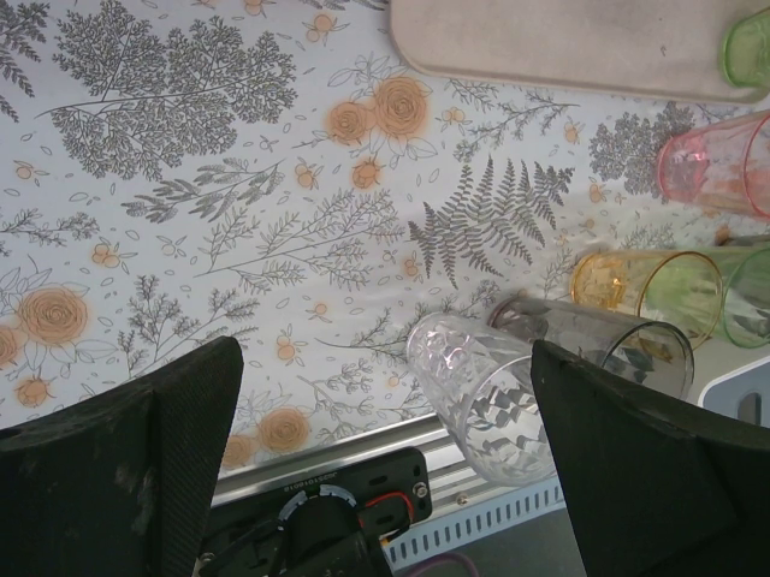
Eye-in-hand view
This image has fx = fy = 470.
Right now, the tray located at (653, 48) is 0.410 meters from the gripper tips.
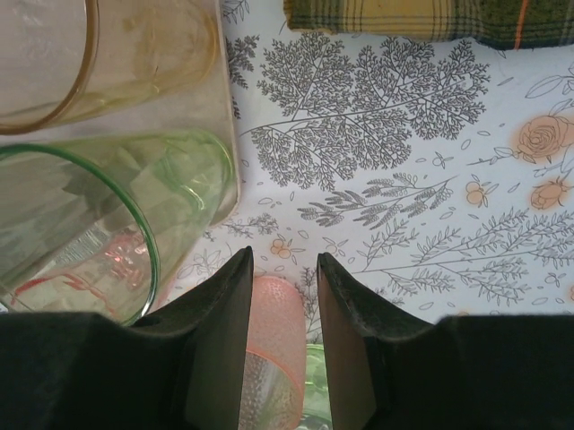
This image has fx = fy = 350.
Right now, the plaid shirt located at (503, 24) is 0.170 meters from the gripper tips.
